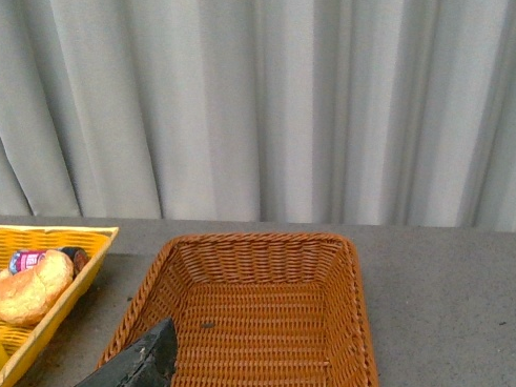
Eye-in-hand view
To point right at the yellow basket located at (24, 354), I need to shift 28 centimeters to the left and 23 centimeters down.
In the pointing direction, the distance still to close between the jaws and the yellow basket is 21 centimeters.
